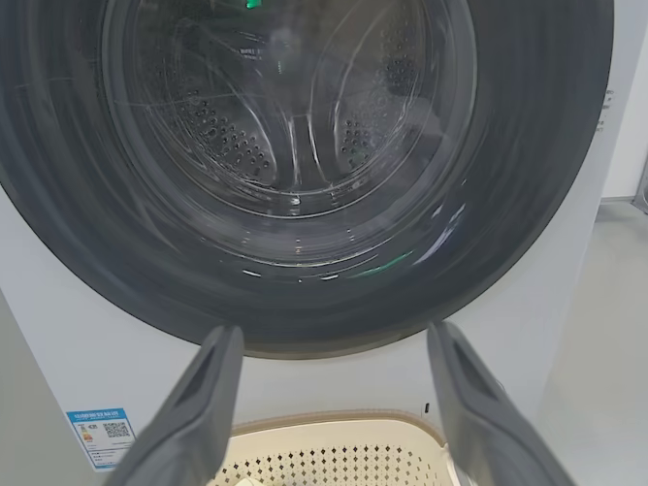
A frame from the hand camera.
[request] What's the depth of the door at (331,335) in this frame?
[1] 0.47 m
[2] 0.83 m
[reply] 1
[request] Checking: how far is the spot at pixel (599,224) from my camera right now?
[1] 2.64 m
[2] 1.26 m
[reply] 2
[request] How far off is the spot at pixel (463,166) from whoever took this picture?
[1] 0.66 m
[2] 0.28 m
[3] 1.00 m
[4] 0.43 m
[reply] 4
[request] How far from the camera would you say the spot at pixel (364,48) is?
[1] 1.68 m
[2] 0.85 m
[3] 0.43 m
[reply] 3
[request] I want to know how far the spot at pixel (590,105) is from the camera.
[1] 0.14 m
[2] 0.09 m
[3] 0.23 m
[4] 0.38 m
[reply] 4
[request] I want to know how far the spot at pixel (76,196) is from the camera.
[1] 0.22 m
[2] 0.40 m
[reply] 2
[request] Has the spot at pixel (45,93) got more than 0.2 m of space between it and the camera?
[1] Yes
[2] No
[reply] 1
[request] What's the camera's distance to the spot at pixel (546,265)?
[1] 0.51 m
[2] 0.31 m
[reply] 1
